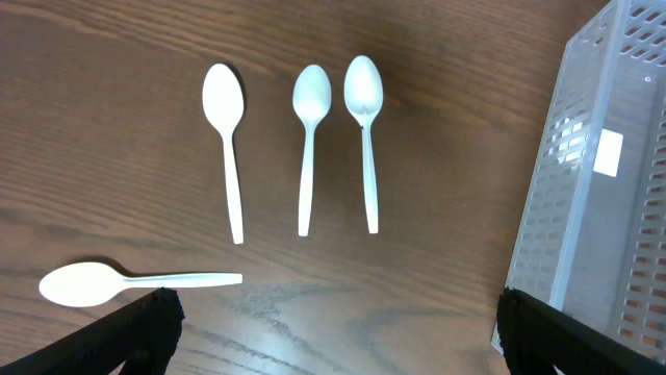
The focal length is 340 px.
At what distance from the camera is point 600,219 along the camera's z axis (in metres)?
0.32

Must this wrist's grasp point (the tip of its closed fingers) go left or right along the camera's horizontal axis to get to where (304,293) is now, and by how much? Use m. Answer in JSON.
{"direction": "left", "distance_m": 0.027}

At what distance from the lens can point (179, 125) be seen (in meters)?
0.33

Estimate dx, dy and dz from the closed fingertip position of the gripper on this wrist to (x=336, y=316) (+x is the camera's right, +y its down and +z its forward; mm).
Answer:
(2, 83, 212)

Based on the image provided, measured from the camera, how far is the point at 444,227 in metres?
0.32

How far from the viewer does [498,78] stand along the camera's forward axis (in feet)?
1.13

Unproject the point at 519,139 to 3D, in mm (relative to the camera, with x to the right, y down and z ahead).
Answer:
(184, -49, 336)

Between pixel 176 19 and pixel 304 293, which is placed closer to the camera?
pixel 304 293

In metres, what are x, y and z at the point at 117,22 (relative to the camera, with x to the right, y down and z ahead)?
(-0.221, -0.167, 0.338)

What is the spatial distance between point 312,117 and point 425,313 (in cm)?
21.1

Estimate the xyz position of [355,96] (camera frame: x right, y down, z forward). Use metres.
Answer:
(0.019, -0.088, 0.326)

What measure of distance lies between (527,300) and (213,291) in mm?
282

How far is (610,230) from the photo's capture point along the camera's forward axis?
32.3 centimetres

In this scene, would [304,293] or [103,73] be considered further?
[103,73]

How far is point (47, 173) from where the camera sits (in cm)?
31.6

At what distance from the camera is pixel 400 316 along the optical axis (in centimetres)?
30.9

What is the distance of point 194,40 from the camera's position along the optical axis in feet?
1.11

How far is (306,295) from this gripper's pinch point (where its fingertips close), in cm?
22.5

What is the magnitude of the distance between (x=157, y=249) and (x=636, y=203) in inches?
18.09

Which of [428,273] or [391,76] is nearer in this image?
[428,273]

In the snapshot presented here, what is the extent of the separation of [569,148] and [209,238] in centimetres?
32.3

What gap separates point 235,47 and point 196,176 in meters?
0.14

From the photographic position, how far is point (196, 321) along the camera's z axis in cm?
30.3

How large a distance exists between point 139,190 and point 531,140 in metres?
0.38

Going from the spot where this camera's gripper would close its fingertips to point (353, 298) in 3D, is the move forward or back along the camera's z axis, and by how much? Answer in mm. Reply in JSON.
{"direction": "forward", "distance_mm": 215}
